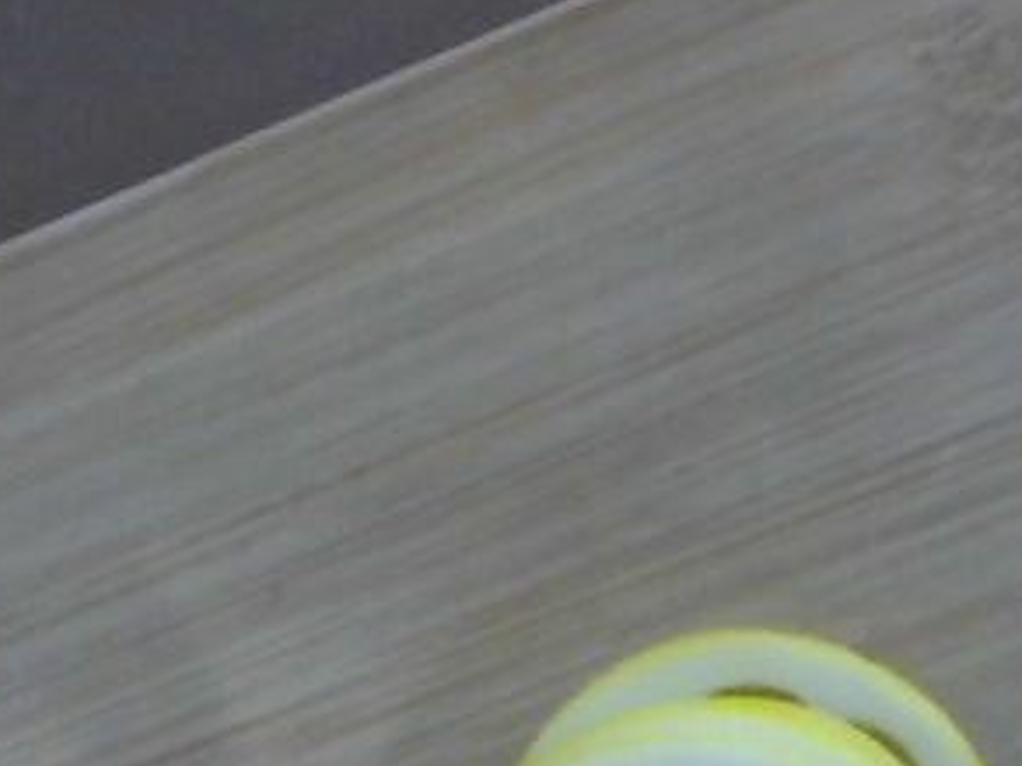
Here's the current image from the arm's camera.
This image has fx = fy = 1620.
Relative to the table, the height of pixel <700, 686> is 1.7 cm.
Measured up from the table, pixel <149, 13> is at 0.0 cm.
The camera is 20.7 cm above the table.
